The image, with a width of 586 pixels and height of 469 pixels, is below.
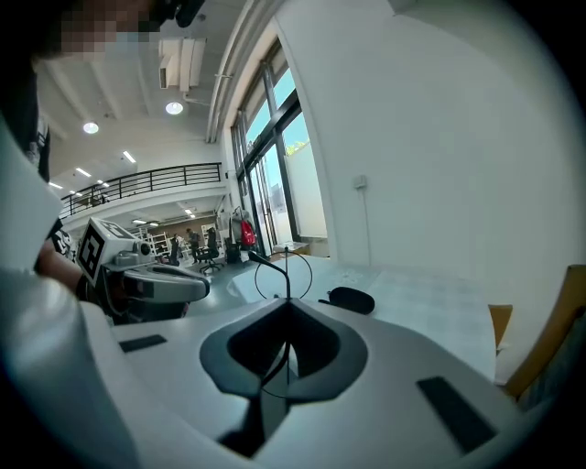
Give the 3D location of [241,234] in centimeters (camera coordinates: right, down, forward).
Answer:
(-119.9, 7.6, 320.3)

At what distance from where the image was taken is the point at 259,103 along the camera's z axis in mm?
2552

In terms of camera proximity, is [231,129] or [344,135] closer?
[344,135]

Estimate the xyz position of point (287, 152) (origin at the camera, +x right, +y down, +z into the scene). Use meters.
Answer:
(-0.066, -1.265, 2.051)

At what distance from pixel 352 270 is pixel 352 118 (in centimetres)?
103.3

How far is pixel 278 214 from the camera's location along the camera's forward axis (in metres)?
2.595

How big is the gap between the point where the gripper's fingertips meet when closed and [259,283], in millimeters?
707

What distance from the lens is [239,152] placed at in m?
3.696

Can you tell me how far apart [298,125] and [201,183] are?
4182 millimetres

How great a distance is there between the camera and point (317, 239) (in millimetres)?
1931

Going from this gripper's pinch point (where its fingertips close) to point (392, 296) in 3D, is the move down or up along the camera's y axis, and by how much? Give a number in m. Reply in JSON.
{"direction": "down", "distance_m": 0.179}

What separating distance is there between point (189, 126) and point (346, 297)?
6490 mm

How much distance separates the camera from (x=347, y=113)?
2.620ft

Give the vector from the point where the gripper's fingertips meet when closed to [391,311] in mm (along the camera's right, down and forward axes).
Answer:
(315, 196, 226)

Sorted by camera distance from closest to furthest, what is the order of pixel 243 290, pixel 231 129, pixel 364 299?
1. pixel 364 299
2. pixel 243 290
3. pixel 231 129

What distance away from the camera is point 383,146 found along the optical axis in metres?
0.685

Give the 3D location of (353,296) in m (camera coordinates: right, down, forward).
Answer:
(0.218, 0.227, 0.429)

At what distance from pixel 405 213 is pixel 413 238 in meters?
0.155

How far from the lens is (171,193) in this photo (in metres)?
3.725

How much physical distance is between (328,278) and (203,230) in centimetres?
533.0

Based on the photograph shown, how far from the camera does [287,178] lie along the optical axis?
83.98 inches

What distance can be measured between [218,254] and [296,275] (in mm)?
3475

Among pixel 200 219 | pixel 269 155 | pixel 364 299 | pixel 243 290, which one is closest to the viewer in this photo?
pixel 364 299

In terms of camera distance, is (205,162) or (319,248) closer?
(319,248)

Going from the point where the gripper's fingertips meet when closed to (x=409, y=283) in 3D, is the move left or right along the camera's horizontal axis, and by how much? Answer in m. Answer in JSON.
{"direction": "right", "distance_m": 0.476}

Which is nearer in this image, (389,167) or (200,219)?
(389,167)

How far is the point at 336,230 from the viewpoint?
115.3 cm
